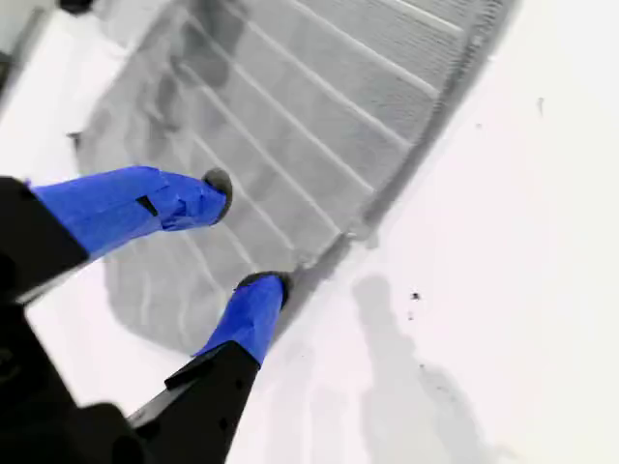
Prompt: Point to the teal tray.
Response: Not in this picture.

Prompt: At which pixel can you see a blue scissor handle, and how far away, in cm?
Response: Blue scissor handle not found.

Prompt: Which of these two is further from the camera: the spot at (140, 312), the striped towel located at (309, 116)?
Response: spot at (140, 312)

